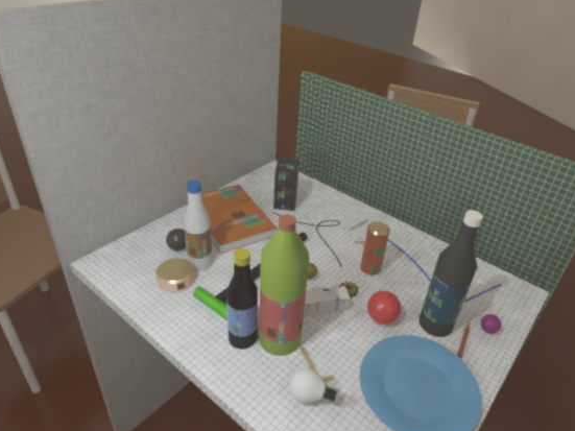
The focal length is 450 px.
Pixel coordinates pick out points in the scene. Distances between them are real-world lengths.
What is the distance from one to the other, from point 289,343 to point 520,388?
1.372m

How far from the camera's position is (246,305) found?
0.855 meters

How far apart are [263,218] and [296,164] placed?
0.186m

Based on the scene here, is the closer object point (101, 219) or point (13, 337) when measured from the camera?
point (101, 219)

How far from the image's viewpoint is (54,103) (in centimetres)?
92.3

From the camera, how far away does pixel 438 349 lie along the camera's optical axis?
933mm

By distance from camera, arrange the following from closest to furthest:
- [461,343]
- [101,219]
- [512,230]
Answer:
[461,343]
[101,219]
[512,230]

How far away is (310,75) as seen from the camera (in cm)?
147.0

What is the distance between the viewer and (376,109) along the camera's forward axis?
53.45 inches

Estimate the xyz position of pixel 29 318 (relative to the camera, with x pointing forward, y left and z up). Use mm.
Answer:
(1986, 1101, -441)

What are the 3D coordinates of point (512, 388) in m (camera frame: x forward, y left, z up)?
(1.805, -0.907, -0.697)

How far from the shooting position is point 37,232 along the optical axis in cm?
173.8

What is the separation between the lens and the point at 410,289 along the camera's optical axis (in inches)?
42.85

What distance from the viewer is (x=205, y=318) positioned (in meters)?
0.989

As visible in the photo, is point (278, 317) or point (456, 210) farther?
point (456, 210)

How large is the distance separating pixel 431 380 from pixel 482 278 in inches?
14.41

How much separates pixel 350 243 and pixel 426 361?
390 millimetres
